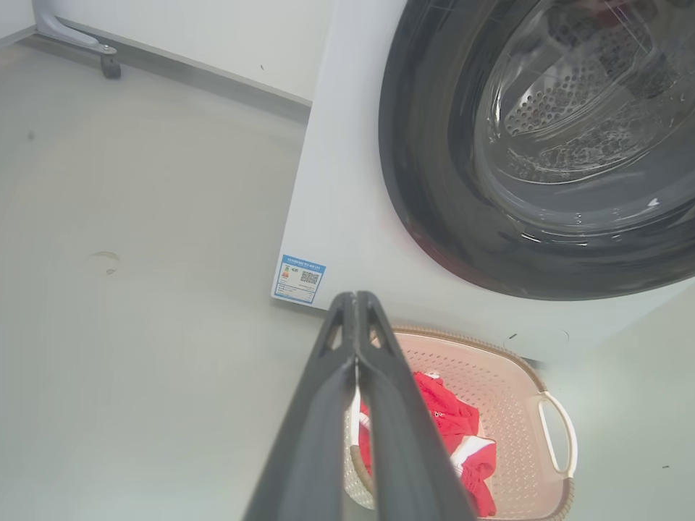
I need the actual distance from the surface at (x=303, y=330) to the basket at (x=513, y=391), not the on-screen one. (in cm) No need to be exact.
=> Going straight from the surface at (x=303, y=330) to the basket at (x=513, y=391) covers 37 cm.
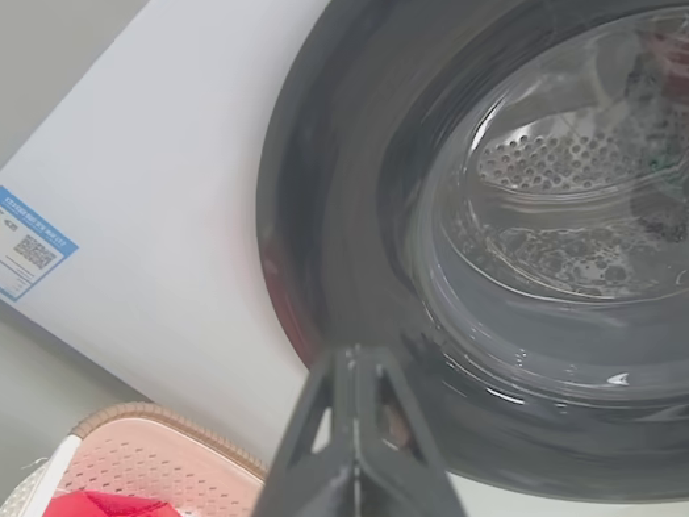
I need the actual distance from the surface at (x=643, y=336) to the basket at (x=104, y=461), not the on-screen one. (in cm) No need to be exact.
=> Going straight from the surface at (x=643, y=336) to the basket at (x=104, y=461) covers 42 cm.
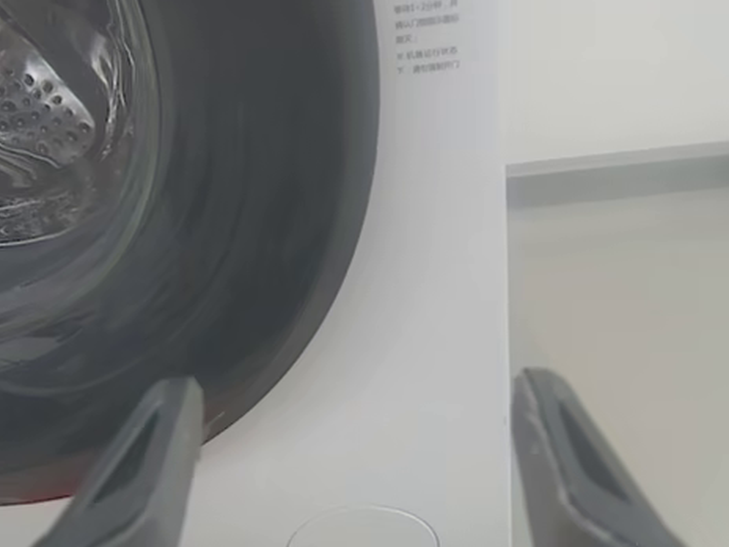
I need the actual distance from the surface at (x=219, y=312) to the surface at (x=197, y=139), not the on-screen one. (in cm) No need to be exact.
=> Going straight from the surface at (x=219, y=312) to the surface at (x=197, y=139) covers 9 cm.
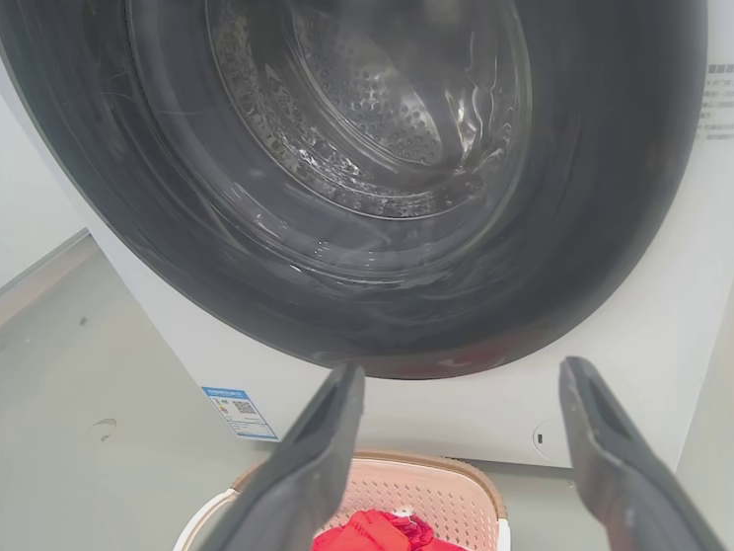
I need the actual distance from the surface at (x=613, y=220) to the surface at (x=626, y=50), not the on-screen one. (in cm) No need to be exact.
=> Going straight from the surface at (x=613, y=220) to the surface at (x=626, y=50) covers 10 cm.
